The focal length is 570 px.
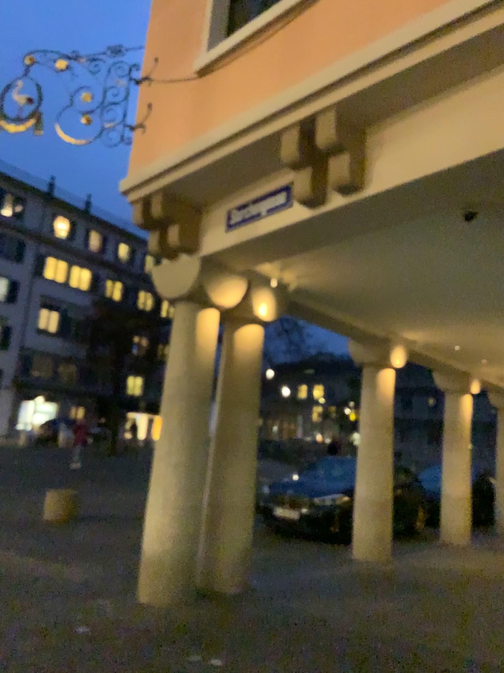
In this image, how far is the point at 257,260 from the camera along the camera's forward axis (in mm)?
4930

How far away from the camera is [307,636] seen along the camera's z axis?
4152 mm

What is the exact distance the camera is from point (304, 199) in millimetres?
3961

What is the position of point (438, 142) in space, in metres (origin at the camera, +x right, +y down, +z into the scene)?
(1.09, -1.09, 3.30)

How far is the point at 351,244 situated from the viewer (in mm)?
4523

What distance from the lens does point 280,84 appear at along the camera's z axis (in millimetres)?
3904

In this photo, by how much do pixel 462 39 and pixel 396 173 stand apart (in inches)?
31.4

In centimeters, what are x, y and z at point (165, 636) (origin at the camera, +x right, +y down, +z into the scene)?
(-60, 214, 396)

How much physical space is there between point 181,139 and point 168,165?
0.83 feet

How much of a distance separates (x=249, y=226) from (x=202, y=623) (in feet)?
10.2

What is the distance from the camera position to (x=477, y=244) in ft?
14.7

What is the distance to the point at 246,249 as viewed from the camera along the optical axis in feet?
15.8

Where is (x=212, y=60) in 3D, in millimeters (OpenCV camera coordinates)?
(-320, -2240, 4742)

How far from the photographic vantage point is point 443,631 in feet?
14.4

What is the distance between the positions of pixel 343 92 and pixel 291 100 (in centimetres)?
41

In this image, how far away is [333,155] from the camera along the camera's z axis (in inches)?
146

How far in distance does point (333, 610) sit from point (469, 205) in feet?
11.2
